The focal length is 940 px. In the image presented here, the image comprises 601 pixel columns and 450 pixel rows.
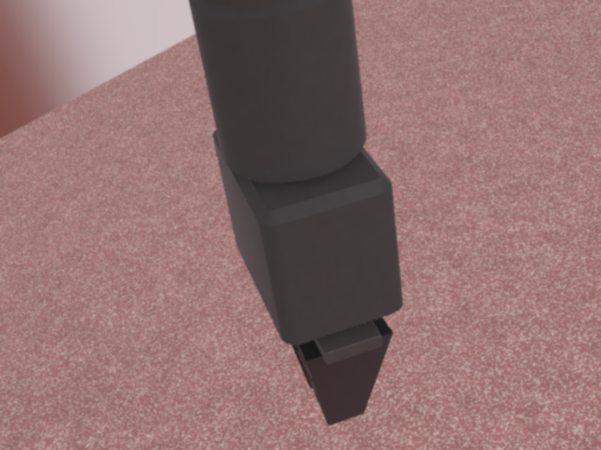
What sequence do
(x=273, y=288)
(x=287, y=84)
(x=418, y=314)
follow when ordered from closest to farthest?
(x=287, y=84), (x=273, y=288), (x=418, y=314)

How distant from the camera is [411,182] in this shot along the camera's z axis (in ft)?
8.82

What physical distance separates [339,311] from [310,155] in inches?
2.43

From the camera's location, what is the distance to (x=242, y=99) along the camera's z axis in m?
0.30

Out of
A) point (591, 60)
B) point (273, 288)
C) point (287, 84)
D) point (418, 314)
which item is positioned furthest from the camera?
point (591, 60)

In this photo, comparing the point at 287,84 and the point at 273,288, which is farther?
the point at 273,288

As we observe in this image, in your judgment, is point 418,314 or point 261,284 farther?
point 418,314

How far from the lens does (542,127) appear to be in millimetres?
2757

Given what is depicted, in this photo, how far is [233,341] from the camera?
2259 millimetres

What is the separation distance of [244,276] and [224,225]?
318mm

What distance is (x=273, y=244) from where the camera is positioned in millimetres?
315

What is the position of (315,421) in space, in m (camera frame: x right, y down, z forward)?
(0.030, 0.406, 1.935)

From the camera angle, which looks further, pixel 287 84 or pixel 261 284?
pixel 261 284

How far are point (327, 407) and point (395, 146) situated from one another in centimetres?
256.1

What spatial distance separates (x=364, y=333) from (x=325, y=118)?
0.283ft

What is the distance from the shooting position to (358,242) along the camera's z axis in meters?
0.33

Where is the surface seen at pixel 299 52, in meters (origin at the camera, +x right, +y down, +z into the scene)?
(0.000, -0.054, 0.292)

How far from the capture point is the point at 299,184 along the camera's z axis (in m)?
0.32

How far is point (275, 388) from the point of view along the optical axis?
206.2 centimetres

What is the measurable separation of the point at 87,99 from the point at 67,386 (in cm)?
212.3

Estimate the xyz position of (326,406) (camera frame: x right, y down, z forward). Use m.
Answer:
(0.011, 0.075, 0.387)

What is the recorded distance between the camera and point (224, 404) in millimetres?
2063

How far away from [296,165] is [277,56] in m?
0.04
